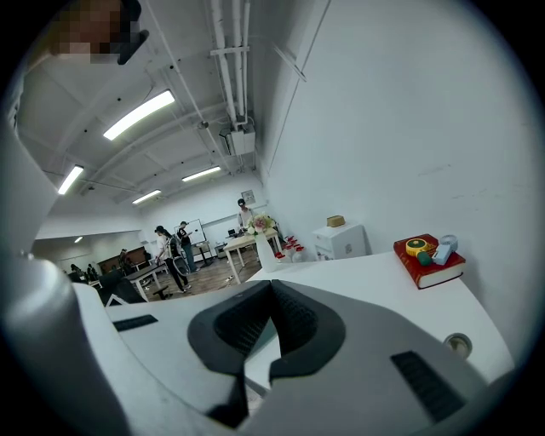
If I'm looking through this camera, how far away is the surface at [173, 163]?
3.5 m

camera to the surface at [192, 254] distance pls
4.1 m

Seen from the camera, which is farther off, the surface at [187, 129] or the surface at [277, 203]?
The surface at [277, 203]

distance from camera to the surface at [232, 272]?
3.2 m

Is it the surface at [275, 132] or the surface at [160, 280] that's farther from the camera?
The surface at [160, 280]

